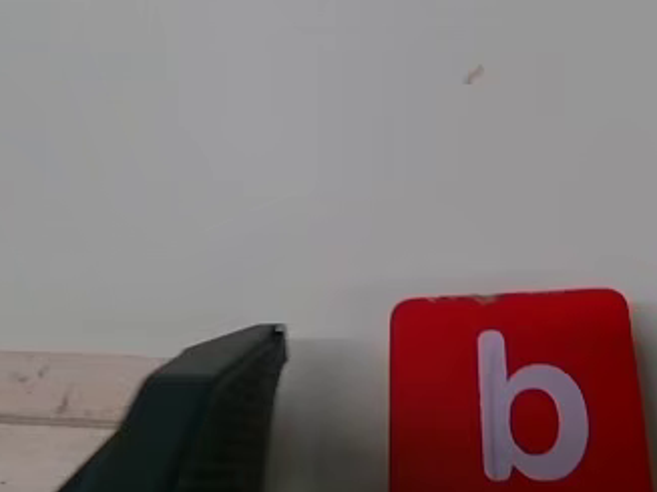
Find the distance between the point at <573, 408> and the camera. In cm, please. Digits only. 10.0
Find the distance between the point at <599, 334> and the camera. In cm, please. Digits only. 10.4
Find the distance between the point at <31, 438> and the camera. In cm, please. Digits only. 12.7
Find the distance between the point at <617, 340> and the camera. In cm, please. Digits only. 10.3
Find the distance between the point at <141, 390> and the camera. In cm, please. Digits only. 7.9
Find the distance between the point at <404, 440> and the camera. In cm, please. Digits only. 10.3
